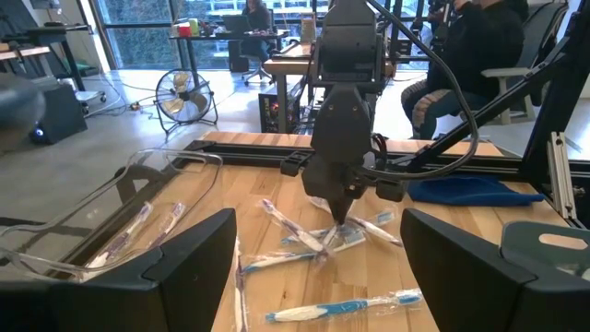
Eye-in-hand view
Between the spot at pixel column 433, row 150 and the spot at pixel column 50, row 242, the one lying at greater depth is the spot at pixel column 50, row 242.
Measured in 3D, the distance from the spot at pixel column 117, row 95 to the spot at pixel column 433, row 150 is 4.84 meters.
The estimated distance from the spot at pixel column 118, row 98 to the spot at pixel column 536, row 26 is 4.67 meters.
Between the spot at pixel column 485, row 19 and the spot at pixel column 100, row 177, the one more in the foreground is the spot at pixel column 485, row 19.
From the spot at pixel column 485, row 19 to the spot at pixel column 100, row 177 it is 2.94 meters.
